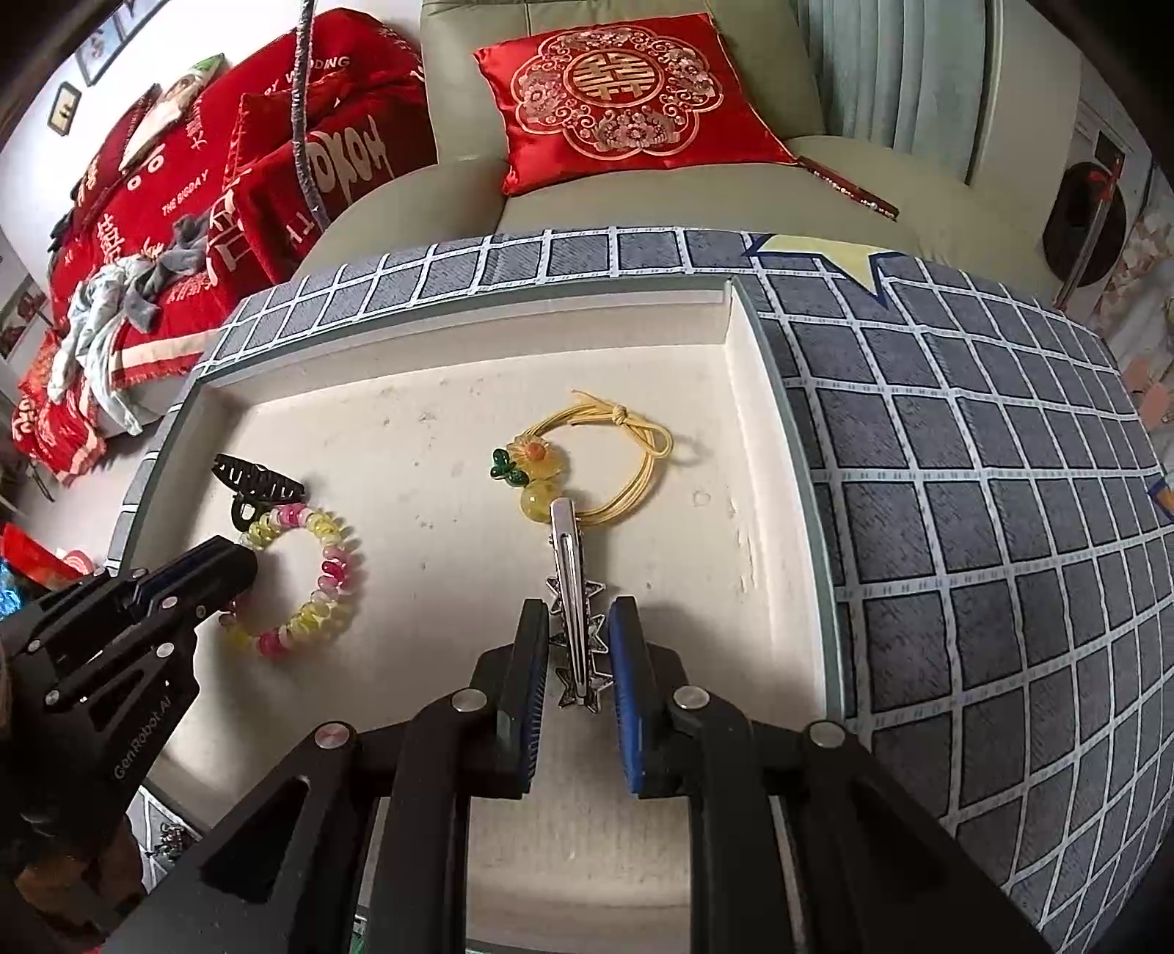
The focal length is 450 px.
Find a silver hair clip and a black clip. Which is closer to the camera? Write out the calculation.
Silver hair clip: pixel (572, 591), depth: about 12.9 cm
Black clip: pixel (263, 488), depth: about 15.9 cm
Depths: 12.9 < 15.9
Closer: silver hair clip
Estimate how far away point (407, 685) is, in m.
0.128
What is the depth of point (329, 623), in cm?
14.1
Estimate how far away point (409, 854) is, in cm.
4.0
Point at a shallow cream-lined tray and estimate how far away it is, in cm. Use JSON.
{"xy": [393, 419], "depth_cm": 18.1}
